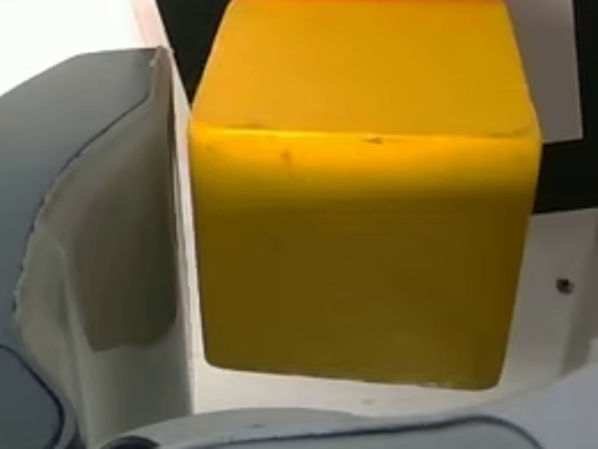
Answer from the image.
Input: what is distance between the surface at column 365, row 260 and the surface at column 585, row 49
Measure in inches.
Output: 3.7
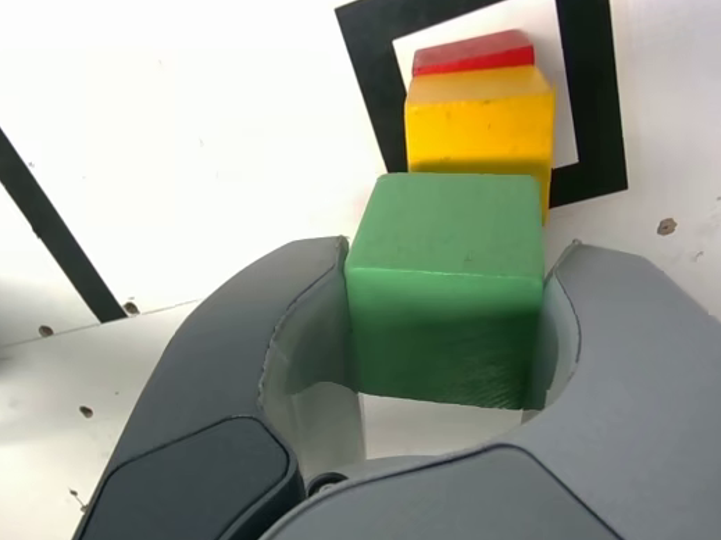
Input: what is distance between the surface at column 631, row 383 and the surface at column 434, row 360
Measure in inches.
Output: 1.8
